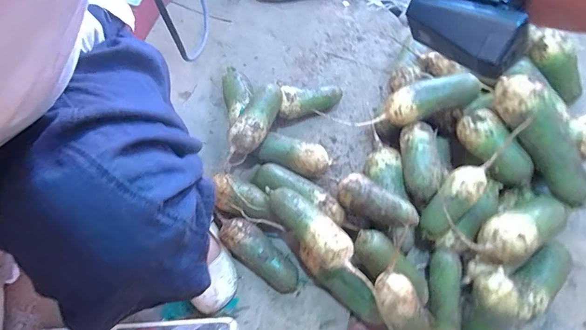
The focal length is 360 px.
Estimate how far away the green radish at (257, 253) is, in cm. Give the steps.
Endpoints: (216, 213), (295, 291)
Physical span: about 19.7 cm
Span in pixels = sqrt((295 - 216)^2 + (291 - 213)^2) = 111 px
Distance = focal length * physical span / span in pixels = 360 * 19.7 / 111 = 63.9 cm
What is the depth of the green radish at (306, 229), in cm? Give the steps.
Endpoints: (283, 187), (333, 269)
Physical span: about 16.1 cm
Span in pixels = sqrt((333 - 283)^2 + (269 - 187)^2) = 96 px
Distance = focal length * physical span / span in pixels = 360 * 16.1 / 96 = 60.4 cm
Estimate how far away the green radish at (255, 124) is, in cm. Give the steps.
Endpoints: (280, 86), (227, 160)
Physical span: about 17.0 cm
Span in pixels = sqrt((280 - 227)^2 + (160 - 86)^2) = 91 px
Distance = focal length * physical span / span in pixels = 360 * 17.0 / 91 = 67.3 cm
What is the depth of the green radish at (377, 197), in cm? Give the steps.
Endpoints: (340, 180), (416, 225)
Physical span: about 15.2 cm
Span in pixels = sqrt((416 - 340)^2 + (225 - 180)^2) = 88 px
Distance = focal length * physical span / span in pixels = 360 * 15.2 / 88 = 62.2 cm
